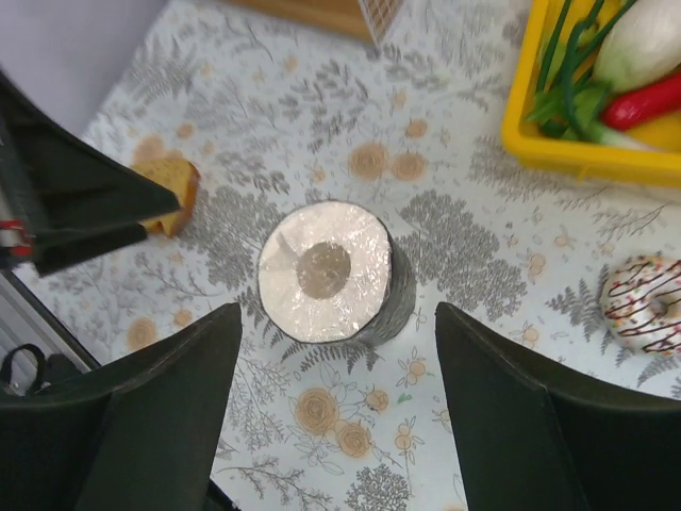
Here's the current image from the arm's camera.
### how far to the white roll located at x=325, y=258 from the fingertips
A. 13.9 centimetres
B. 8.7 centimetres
A. 13.9 centimetres

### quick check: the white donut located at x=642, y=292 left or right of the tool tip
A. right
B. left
A. right

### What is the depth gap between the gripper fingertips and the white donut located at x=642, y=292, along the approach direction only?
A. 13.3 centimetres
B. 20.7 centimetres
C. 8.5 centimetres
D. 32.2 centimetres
C. 8.5 centimetres

